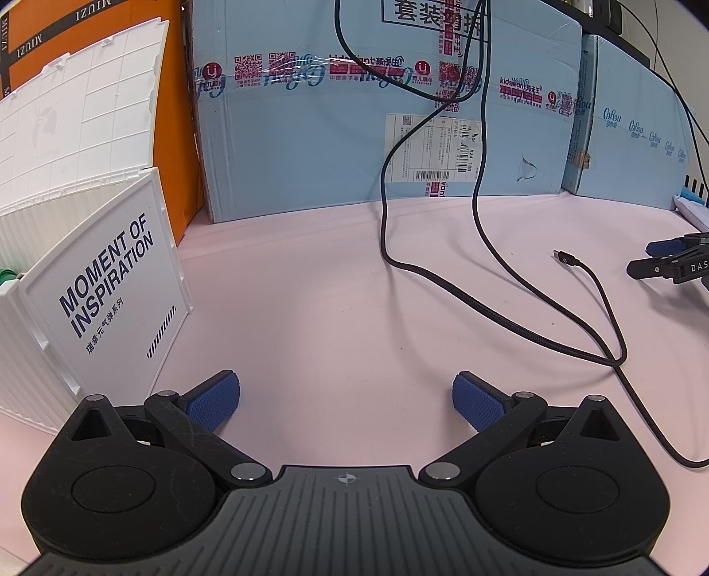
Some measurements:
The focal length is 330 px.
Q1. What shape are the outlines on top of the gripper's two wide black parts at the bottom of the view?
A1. Oval

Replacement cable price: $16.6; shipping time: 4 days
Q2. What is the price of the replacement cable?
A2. $16.6

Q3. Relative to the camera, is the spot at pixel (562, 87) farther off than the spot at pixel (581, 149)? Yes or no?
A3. No.

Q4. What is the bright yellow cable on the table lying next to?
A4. The cable on the table is black, not yellow, and it lies in front of the blue boxes.

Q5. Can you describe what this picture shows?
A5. A black gripper with two blue-padded fingers faces a pale pink tabletop with a loose cable, a white container with its lid up, and large boxes along the back.

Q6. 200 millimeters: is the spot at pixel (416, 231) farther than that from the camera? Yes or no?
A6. Yes.

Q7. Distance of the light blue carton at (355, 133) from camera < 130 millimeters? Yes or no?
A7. No.

